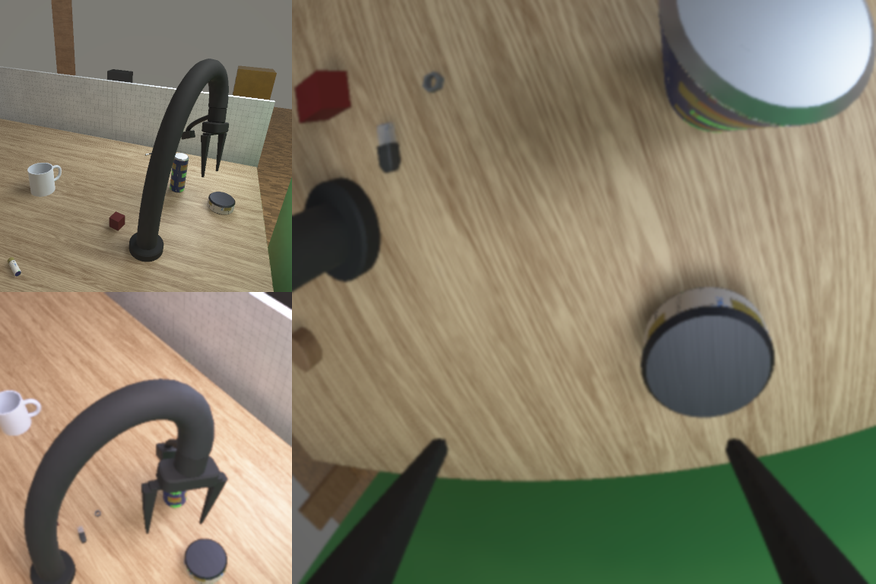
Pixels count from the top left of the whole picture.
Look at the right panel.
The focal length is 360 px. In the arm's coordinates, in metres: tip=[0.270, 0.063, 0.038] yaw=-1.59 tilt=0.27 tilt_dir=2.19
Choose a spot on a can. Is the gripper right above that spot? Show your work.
Can: pixel (706, 353)
Spot straight below the gripper: (631, 290)
Offset right in the picture: about 0.050 m
Offset up in the picture: about -0.020 m
Picture right, in the arm's axes = (cos(yaw), sin(yaw)) = (cos(-1.59), sin(-1.59)) = (-0.019, -1.000)
Picture up, in the arm's axes = (-sin(yaw), cos(yaw)) = (1.000, -0.019)
Move = offset right * picture right + offset up * picture up = 0.050 * (-0.019, -1.000) + (-0.020) * (1.000, -0.019) = (-0.021, -0.050) m
Goal = tip + move = (0.270, 0.063) + (-0.021, -0.050) = (0.249, 0.013) m
Length of the move = sqrt((-0.021)^2 + (-0.050)^2) = 0.054 m
Lined up (within 0.02 m)? 0.054 >= 0.02, so no
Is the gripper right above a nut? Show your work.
Nut: pixel (429, 82)
Spot straight below the gripper: (631, 290)
Offset right in the picture: about -0.138 m
Offset up in the picture: about 0.140 m
Picture right, in the arm's axes = (cos(yaw), sin(yaw)) = (cos(-1.59), sin(-1.59)) = (-0.019, -1.000)
Picture up, in the arm's axes = (-sin(yaw), cos(yaw)) = (1.000, -0.019)
Move = offset right * picture right + offset up * picture up = -0.138 * (-0.019, -1.000) + 0.140 * (1.000, -0.019) = (0.143, 0.135) m
Goal = tip + move = (0.270, 0.063) + (0.143, 0.135) = (0.413, 0.198) m
Length of the move = sqrt(0.143^2 + 0.135^2) = 0.197 m
Lined up (within 0.02 m)? 0.197 >= 0.02, so no
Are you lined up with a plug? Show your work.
Plug: pixel (388, 148)
Spot straight below the gripper: (631, 290)
Offset right in the picture: about -0.169 m
Offset up in the picture: about 0.098 m
Picture right, in the arm's axes = (cos(yaw), sin(yaw)) = (cos(-1.59), sin(-1.59)) = (-0.019, -1.000)
Picture up, in the arm's axes = (-sin(yaw), cos(yaw)) = (1.000, -0.019)
Move = offset right * picture right + offset up * picture up = -0.169 * (-0.019, -1.000) + 0.098 * (1.000, -0.019) = (0.101, 0.167) m
Goal = tip + move = (0.270, 0.063) + (0.101, 0.167) = (0.371, 0.230) m
Length of the move = sqrt(0.101^2 + 0.167^2) = 0.195 m
Lined up (within 0.02 m)? 0.195 >= 0.02, so no
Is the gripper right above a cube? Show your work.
Cube: pixel (323, 95)
Spot straight below the gripper: (631, 290)
Offset right in the picture: about -0.222 m
Offset up in the picture: about 0.149 m
Picture right, in the arm's axes = (cos(yaw), sin(yaw)) = (cos(-1.59), sin(-1.59)) = (-0.019, -1.000)
Picture up, in the arm's axes = (-sin(yaw), cos(yaw)) = (1.000, -0.019)
Move = offset right * picture right + offset up * picture up = -0.222 * (-0.019, -1.000) + 0.149 * (1.000, -0.019) = (0.153, 0.219) m
Goal = tip + move = (0.270, 0.063) + (0.153, 0.219) = (0.423, 0.282) m
Length of the move = sqrt(0.153^2 + 0.219^2) = 0.267 m
Lined up (within 0.02 m)? 0.267 >= 0.02, so no
